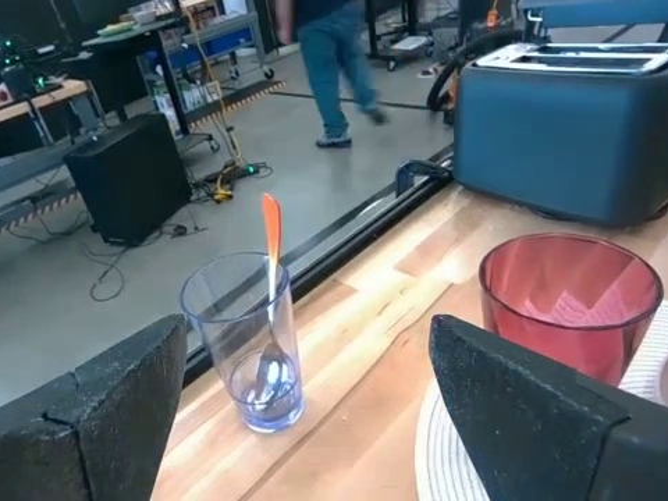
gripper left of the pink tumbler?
Yes.
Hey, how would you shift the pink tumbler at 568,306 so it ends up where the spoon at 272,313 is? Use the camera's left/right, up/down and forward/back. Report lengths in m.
Left by 0.200 m, down by 0.008 m, forward by 0.032 m.
